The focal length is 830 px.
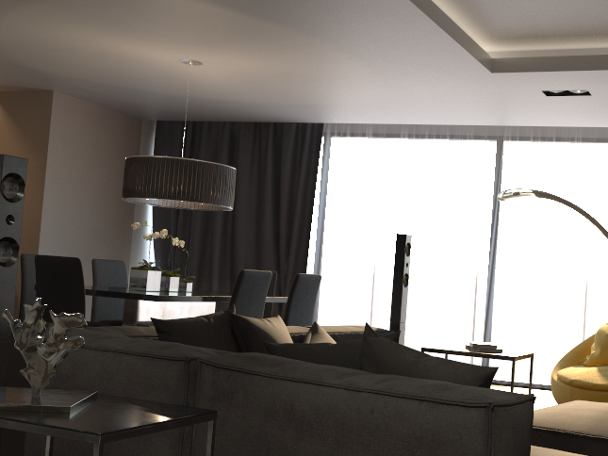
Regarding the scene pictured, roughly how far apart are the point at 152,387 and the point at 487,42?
3.94m

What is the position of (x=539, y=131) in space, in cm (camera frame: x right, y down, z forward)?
(233, -97, 803)

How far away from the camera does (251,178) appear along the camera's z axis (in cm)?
913

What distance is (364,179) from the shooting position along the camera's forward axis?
8.76m

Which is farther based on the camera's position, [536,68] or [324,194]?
[324,194]

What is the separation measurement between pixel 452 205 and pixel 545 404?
2.37 m

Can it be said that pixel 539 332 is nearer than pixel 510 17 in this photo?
No

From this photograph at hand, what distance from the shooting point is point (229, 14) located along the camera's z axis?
5.19 m

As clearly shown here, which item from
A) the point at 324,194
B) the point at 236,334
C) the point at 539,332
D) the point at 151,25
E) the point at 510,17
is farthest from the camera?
the point at 324,194

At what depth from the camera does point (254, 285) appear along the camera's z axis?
564 centimetres

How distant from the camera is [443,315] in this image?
8.28m

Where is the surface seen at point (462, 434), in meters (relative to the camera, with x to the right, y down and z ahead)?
(0.39, 0.52, 2.04)

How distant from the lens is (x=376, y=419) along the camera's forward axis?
2.20m

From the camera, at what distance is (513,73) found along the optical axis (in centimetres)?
578

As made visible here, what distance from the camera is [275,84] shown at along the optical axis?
6.97m

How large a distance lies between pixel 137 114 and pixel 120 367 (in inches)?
257

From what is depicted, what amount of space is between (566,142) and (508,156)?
1.96 ft

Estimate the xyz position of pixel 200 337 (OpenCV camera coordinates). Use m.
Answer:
(-0.43, 0.47, 3.65)

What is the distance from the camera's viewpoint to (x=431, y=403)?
212 centimetres

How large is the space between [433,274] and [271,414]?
606 centimetres

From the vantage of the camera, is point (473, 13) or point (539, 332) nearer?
point (473, 13)

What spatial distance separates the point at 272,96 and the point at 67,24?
2.08 m

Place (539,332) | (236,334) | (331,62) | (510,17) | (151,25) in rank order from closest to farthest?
(236,334)
(510,17)
(151,25)
(331,62)
(539,332)
